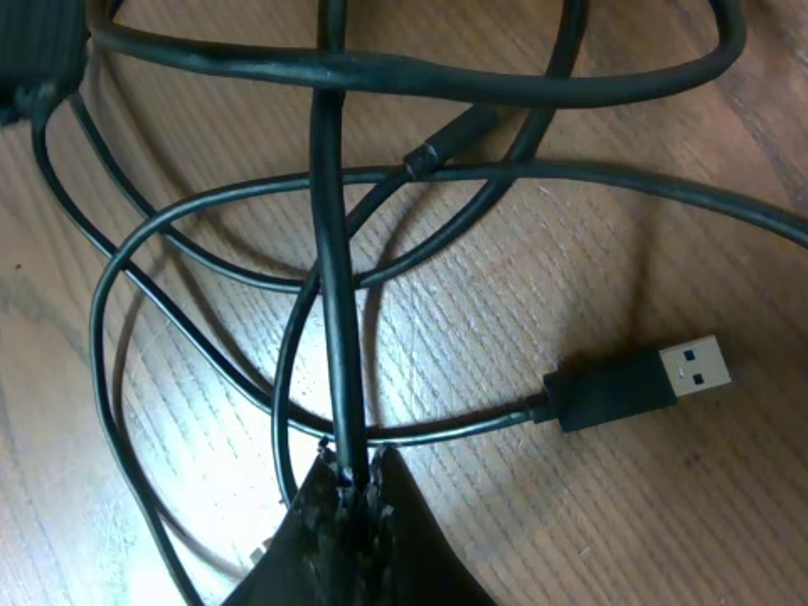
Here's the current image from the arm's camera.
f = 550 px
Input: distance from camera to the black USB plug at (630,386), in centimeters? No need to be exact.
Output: Roughly 13 cm.
